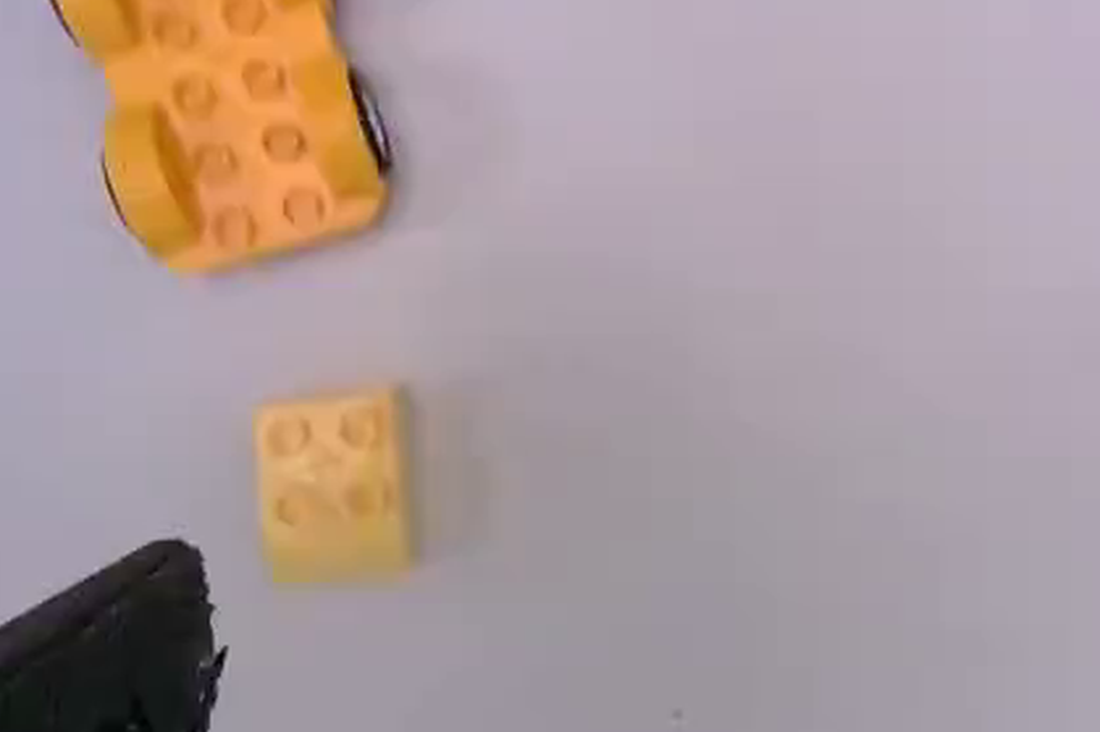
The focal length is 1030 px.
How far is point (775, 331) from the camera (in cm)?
28.0
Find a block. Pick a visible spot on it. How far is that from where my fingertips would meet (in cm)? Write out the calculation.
Where the fingertips would meet: pixel (703, 593), depth ~ 9.5 cm
Block: pixel (334, 486), depth ~ 23.8 cm
Ahead = object depth - fingertip depth = 23.8 - 9.5 = 14.3 cm
Right of the fingertips ~ -8.4 cm
Down from the fingertips ~ 2.8 cm
Straight-line distance = sqrt(ahead**2 + right**2 + down**2) = sqrt(14.3**2 + (-8.4)**2 + 2.8**2) = 16.8 cm
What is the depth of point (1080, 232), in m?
0.297
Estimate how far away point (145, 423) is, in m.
0.252
